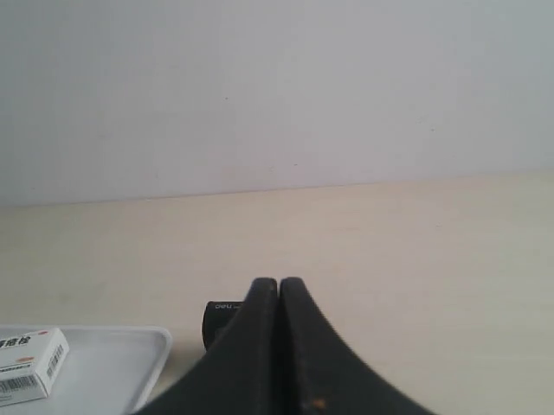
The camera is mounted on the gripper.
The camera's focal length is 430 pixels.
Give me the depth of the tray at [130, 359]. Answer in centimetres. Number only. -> 40.5
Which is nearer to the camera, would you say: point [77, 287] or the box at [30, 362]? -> box at [30, 362]
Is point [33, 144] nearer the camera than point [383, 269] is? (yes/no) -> No.
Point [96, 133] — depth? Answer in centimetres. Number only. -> 70.2
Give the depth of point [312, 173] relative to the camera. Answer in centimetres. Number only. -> 67.6
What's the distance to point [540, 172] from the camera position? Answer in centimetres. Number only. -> 61.1
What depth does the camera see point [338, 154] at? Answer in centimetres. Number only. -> 65.3
